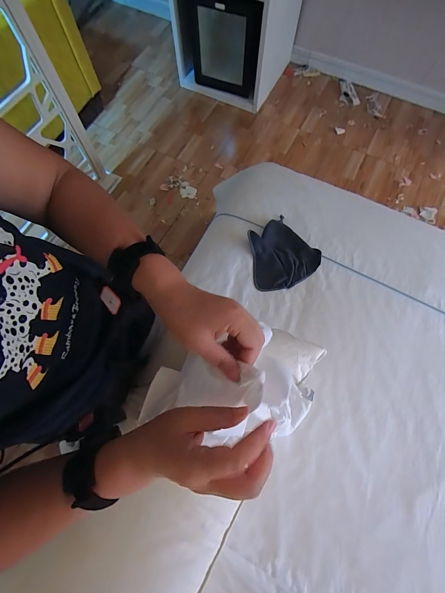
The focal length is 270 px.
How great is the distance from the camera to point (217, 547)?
1.886ft

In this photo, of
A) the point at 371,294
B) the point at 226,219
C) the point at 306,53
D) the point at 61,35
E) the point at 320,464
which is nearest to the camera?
the point at 320,464

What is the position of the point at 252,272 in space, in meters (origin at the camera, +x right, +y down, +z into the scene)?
(0.100, -0.080, 0.905)

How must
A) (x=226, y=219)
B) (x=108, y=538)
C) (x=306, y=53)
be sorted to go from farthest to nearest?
(x=306, y=53), (x=226, y=219), (x=108, y=538)

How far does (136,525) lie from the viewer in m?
0.547

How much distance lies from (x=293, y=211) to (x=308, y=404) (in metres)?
0.636

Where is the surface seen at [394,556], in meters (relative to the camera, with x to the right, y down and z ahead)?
(0.414, 0.627, 0.661)

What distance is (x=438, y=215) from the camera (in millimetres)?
1670

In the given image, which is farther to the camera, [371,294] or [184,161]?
[184,161]

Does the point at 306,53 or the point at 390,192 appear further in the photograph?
the point at 306,53

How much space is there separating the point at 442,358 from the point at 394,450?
30.2 centimetres

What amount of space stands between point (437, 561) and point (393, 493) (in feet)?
0.631

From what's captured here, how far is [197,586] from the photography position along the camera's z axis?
54.9cm

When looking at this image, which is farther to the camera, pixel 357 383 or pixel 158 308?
pixel 357 383

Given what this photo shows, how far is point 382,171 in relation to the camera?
5.713 ft

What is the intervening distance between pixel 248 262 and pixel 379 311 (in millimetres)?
434

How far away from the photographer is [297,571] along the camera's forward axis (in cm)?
66.2

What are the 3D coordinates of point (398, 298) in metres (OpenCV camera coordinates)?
(0.560, 0.005, 0.871)

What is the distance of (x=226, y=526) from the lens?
23.27 inches

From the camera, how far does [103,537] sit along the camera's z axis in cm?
53.6

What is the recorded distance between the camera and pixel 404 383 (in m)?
0.778

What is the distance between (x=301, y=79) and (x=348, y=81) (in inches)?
13.58

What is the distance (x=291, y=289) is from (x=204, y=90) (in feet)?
5.997
